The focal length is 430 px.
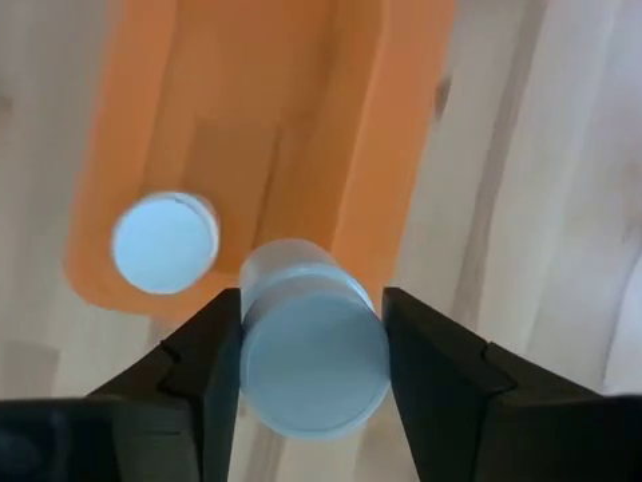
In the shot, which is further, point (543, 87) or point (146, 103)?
point (543, 87)

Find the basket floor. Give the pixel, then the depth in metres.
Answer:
(254, 93), 0.226 metres

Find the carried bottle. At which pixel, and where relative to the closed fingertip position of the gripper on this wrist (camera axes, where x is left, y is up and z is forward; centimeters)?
(309, 355), offset (0.2, -0.6, -1.7)

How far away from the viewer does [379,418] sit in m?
0.260

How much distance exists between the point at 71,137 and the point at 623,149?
314 millimetres

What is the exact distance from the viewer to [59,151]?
0.208 metres

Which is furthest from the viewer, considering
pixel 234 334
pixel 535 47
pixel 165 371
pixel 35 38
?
pixel 535 47

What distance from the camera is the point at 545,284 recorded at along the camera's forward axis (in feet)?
0.897

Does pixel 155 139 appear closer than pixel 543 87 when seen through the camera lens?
Yes

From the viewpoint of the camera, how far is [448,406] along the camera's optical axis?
7.7cm

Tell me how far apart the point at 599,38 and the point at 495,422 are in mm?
280

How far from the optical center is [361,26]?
233 millimetres

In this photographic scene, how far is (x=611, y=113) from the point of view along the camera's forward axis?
27.1cm

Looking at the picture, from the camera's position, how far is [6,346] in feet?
0.695

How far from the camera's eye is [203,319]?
0.083m

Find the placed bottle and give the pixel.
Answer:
(165, 241)

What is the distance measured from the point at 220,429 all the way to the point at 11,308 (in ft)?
0.647

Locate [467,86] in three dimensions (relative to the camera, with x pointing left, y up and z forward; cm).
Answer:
(-8.1, 8.6, 25.0)

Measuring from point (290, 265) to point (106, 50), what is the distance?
0.575 feet

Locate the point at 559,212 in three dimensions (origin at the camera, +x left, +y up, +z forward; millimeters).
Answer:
(-140, 17, 270)
